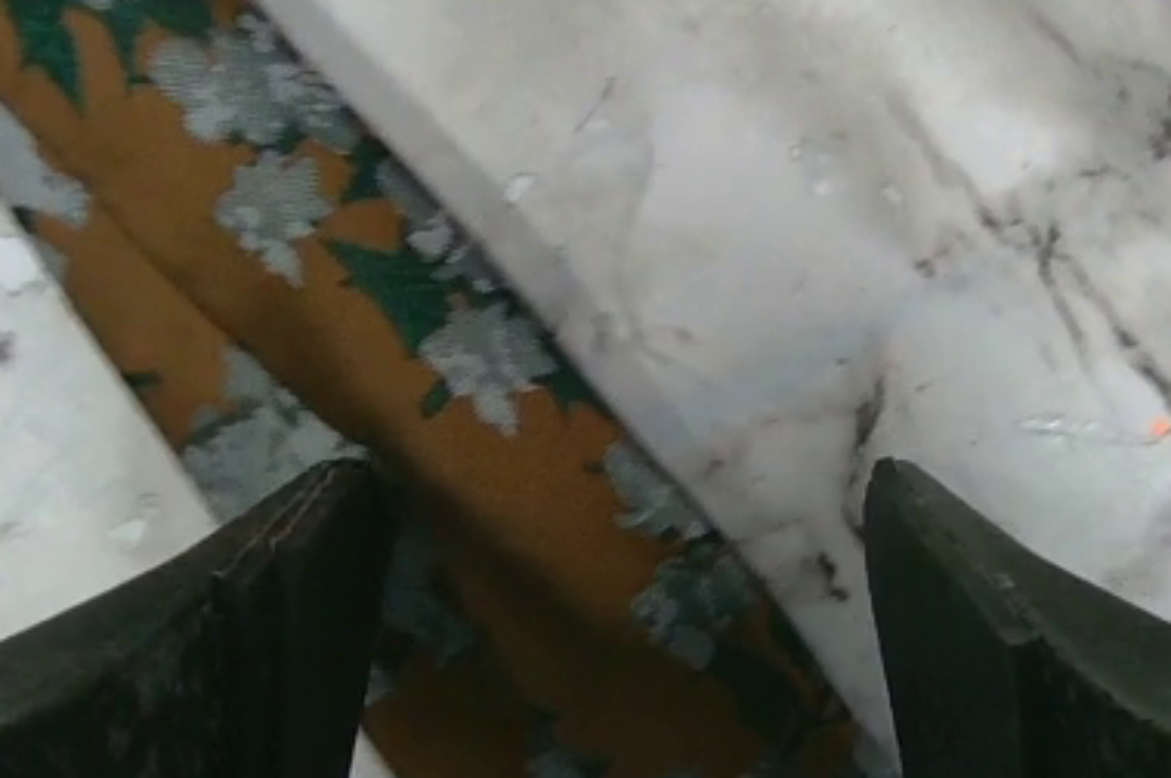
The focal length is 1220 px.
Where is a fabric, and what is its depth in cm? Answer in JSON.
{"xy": [604, 711], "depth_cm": 15.9}
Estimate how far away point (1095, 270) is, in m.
0.148
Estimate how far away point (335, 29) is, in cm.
15.4
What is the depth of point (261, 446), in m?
0.161
